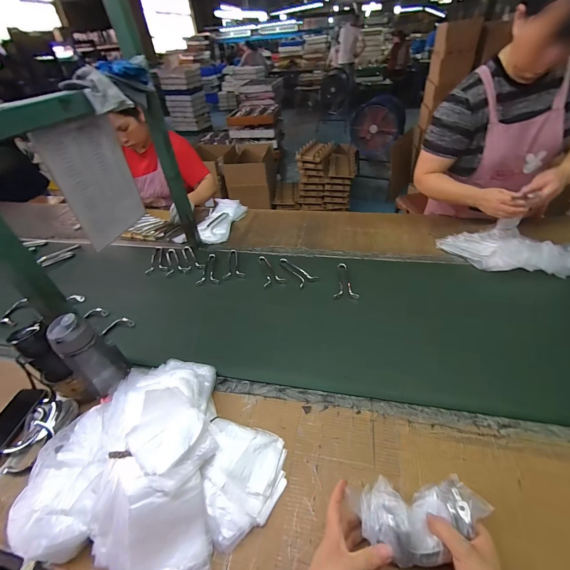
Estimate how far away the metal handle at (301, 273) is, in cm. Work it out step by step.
Edges: (279, 259), (316, 280)
Real size ≈ 14.1 cm
Apparent size = √((316 - 279)² + (280 - 259)²) = 43 px
Focal length ≈ 280 px
Depth = focal length · real size / apparent size = 280 · 14.1 / 43 = 91.8 cm
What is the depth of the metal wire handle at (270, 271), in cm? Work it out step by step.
Edges: (261, 255), (269, 286)
Real size ≈ 10.8 cm
Apparent size = √((269 - 261)² + (286 - 255)²) = 32 px
Depth = focal length · real size / apparent size = 280 · 10.8 / 32 = 94.5 cm
